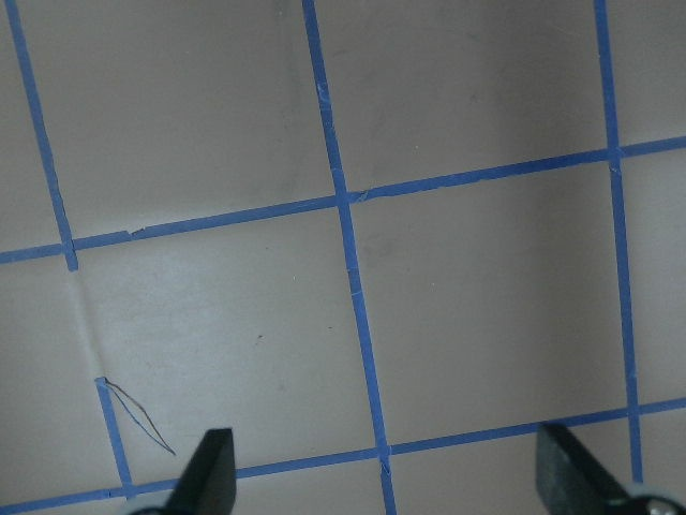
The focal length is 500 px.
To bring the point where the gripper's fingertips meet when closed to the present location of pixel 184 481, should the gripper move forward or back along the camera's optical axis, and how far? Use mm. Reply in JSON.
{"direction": "back", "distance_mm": 44}

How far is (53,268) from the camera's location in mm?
442

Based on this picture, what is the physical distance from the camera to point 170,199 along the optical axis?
43.4cm

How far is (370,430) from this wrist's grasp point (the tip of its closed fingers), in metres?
0.325

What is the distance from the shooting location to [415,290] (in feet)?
1.469

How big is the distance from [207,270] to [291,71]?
0.186 m

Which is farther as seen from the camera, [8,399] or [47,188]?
[8,399]

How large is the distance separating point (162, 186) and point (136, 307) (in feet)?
0.366

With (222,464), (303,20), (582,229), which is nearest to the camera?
(222,464)

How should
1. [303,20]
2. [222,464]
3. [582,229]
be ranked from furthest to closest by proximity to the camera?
[582,229] > [303,20] > [222,464]

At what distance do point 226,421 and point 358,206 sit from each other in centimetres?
23.4

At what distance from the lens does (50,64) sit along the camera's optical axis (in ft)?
1.364

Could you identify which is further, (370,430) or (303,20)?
(370,430)

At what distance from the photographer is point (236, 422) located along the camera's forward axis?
1.527ft

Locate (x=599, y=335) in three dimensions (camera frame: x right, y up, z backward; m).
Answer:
(0.233, -0.071, -0.456)

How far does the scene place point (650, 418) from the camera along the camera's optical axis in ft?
1.536

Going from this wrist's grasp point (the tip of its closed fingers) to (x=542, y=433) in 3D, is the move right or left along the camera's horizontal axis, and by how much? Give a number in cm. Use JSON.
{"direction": "right", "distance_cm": 4.4}

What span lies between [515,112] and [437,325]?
0.197 meters

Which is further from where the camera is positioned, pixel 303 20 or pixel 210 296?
pixel 210 296

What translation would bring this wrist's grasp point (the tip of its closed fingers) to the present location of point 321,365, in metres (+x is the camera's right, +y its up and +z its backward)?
(-0.034, -0.041, -0.298)

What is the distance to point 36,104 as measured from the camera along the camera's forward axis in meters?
0.421

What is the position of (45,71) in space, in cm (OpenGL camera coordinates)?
(-25.2, 15.6, -41.6)

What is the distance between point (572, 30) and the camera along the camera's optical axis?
0.415m

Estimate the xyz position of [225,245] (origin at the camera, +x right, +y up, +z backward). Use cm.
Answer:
(-10.6, 1.1, -44.0)

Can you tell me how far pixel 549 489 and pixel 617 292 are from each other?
369mm

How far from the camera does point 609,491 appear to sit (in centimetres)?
11.0

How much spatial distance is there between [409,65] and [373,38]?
38 millimetres
